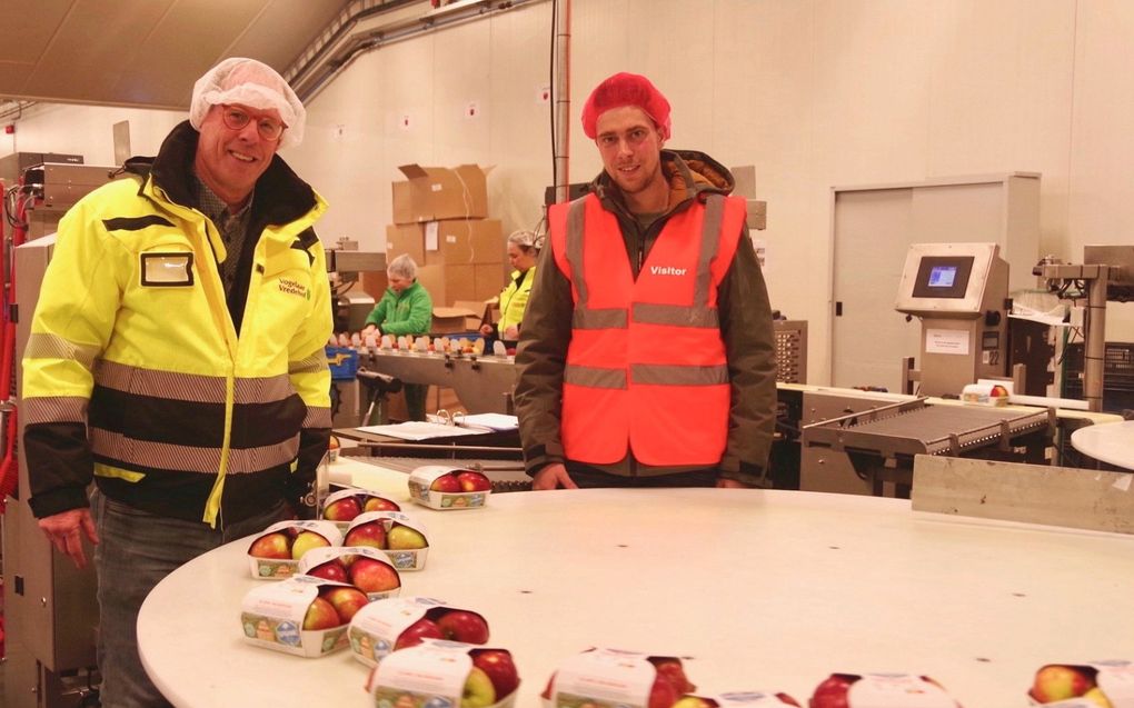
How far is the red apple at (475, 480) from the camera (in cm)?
194.3
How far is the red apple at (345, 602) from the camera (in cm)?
120.6
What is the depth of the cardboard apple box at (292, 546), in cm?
148.6
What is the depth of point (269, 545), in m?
1.455
